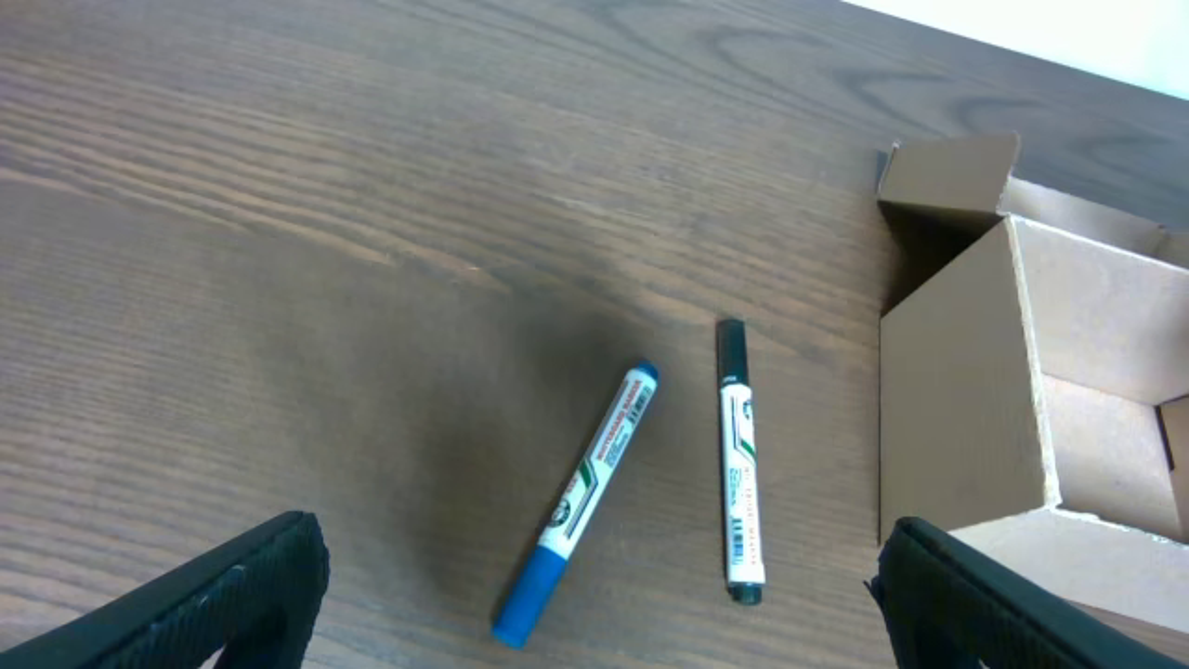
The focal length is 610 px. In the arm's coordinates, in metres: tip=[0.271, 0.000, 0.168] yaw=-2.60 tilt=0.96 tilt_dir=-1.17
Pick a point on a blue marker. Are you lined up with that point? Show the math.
Blue marker: pixel (543, 573)
Going straight down, the gripper lands at: (514, 615)
Gap right in the image ~ 0.011 m
Gap up in the image ~ 0.016 m
Image right, in the arm's axes = (cos(yaw), sin(yaw)) = (cos(-2.60), sin(-2.60)) = (-0.857, -0.516)
Image up, in the arm's axes = (-sin(yaw), cos(yaw)) = (0.516, -0.857)
Move = gap right * image right + gap up * image up = 0.011 * (-0.857, -0.516) + 0.016 * (0.516, -0.857) = (-0.001, -0.019) m
Goal = tip + move = (0.271, 0.000) + (-0.001, -0.019) = (0.270, -0.019) m
Distance to move = sqrt((-0.001)**2 + (-0.019)**2) = 0.019 m
Lined up (within 0.02 m)? 0.019 < 0.02, so yes
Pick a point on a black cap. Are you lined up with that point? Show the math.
Black cap: pixel (732, 341)
Going straight down, the gripper lands at: (514, 615)
Gap right in the image ~ 0.105 m
Gap up in the image ~ 0.134 m
Image right, in the arm's axes = (cos(yaw), sin(yaw)) = (cos(-2.60), sin(-2.60)) = (-0.857, -0.516)
Image up, in the arm's axes = (-sin(yaw), cos(yaw)) = (0.516, -0.857)
Move = gap right * image right + gap up * image up = 0.105 * (-0.857, -0.516) + 0.134 * (0.516, -0.857) = (-0.021, -0.169) m
Goal = tip + move = (0.271, 0.000) + (-0.021, -0.169) = (0.250, -0.169) m
Distance to move = sqrt((-0.021)**2 + (-0.169)**2) = 0.170 m
Lined up (within 0.02 m)? 0.170 >= 0.02, so no
